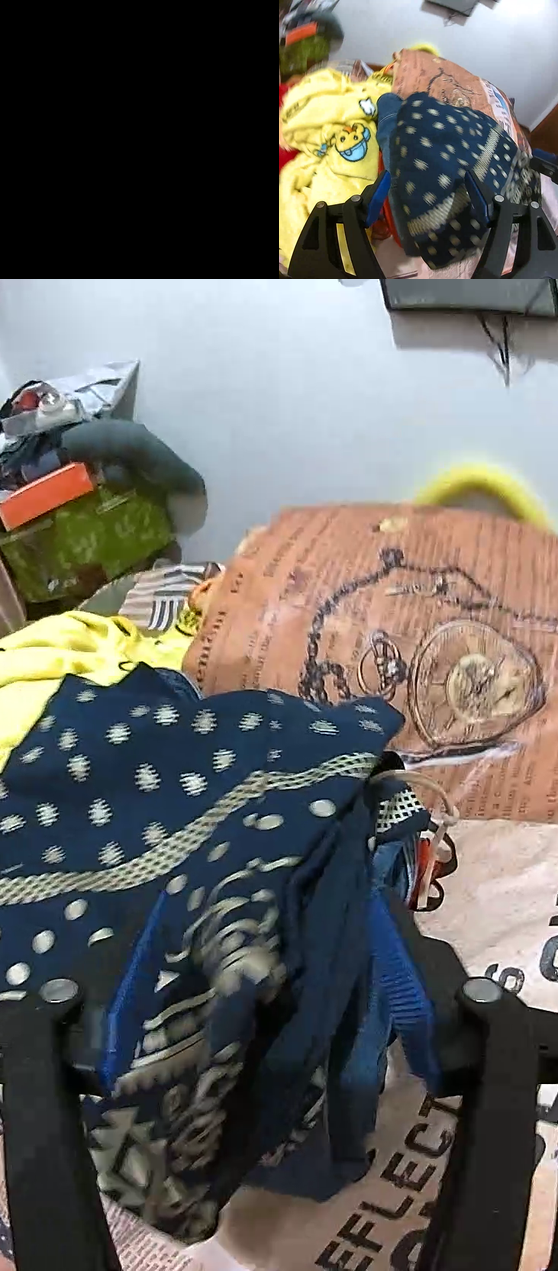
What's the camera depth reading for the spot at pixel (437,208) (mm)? 107 mm
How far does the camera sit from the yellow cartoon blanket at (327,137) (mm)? 203 mm
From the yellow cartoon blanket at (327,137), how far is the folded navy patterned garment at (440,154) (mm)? 206 mm
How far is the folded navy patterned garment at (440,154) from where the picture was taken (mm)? 138 mm
